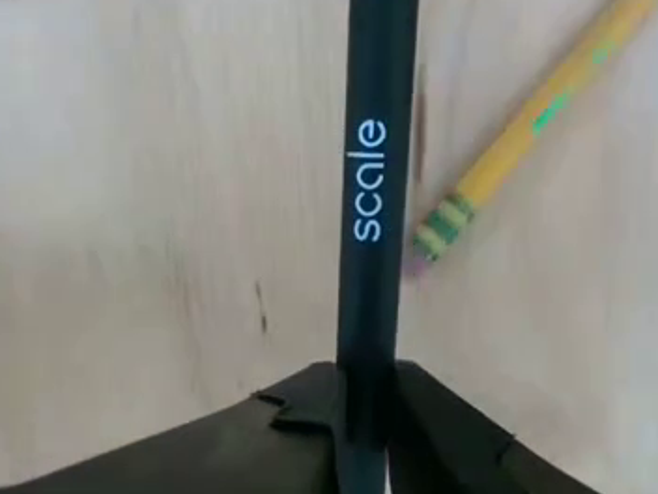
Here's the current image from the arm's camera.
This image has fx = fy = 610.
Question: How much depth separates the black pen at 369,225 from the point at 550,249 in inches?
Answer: Approximately 2.1 in

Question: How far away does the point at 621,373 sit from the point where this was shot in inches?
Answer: Approximately 5.9 in

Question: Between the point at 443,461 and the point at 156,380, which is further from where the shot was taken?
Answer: The point at 156,380

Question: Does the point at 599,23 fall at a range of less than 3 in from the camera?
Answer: No

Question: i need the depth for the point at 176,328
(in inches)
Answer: Approximately 5.2 in

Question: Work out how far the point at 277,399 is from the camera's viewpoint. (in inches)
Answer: Approximately 3.1 in

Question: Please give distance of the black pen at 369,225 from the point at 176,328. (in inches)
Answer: Approximately 2.4 in

